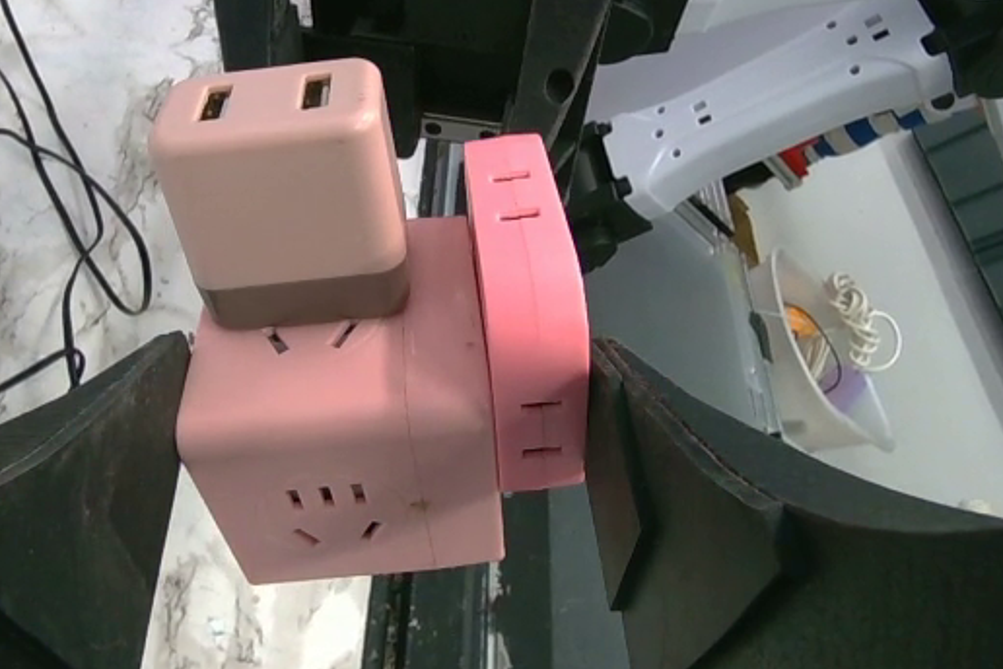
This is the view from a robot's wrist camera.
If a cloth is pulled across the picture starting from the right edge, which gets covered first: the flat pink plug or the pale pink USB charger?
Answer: the flat pink plug
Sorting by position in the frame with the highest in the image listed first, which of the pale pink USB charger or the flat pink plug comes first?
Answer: the pale pink USB charger
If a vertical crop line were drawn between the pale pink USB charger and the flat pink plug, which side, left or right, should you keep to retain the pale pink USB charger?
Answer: left
